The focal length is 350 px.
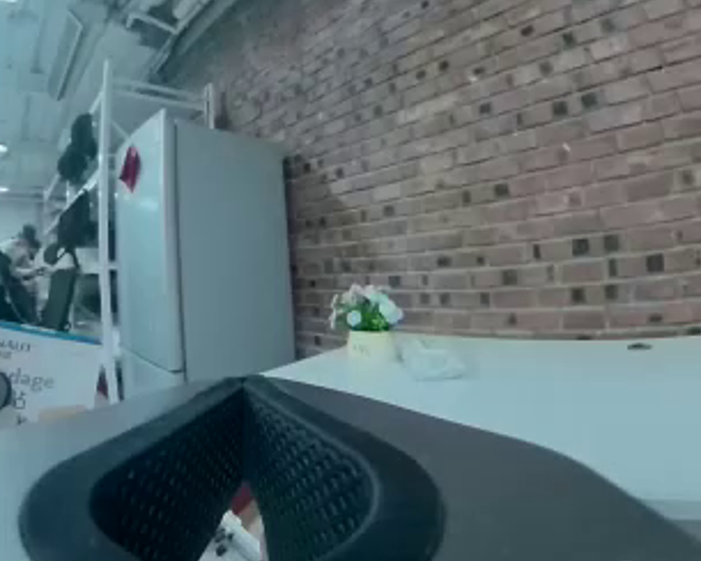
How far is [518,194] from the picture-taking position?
91.1 cm

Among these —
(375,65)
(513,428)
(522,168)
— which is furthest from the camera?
(375,65)

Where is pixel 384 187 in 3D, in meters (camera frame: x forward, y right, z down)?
(1.133, 0.120, -0.301)

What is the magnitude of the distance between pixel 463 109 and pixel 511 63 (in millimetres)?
187

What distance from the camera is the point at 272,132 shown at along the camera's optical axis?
1386mm

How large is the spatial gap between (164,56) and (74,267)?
1491 millimetres

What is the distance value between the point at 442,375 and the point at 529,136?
0.641 meters

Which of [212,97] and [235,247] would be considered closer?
[235,247]

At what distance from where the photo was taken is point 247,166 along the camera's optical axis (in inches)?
45.19

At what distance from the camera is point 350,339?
2.940 feet

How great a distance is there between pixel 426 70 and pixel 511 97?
0.281 meters

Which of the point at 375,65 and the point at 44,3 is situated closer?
the point at 375,65

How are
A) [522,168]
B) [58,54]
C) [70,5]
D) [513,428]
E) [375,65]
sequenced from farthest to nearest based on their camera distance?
[58,54]
[70,5]
[375,65]
[522,168]
[513,428]

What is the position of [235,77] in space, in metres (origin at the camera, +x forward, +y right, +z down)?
(1.476, -0.547, -1.021)

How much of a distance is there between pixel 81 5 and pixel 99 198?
143.4cm

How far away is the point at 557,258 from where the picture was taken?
0.880m

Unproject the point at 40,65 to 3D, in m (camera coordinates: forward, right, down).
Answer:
(1.715, -2.471, -1.684)

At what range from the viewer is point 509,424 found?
545mm

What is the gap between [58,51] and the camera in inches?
57.47

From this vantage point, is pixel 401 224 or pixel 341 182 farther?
pixel 341 182

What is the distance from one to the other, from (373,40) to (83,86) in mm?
2298

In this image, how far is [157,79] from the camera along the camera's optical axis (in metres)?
1.932

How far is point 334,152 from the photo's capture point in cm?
122.2
